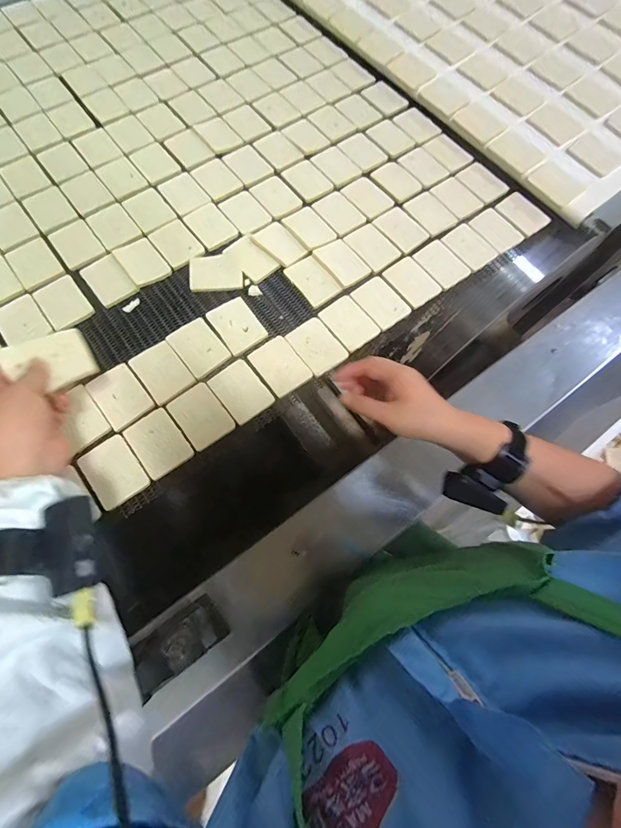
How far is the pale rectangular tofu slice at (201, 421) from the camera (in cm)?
47.9
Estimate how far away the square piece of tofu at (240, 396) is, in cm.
49.4
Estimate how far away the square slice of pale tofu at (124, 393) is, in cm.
48.1
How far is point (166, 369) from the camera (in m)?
0.49
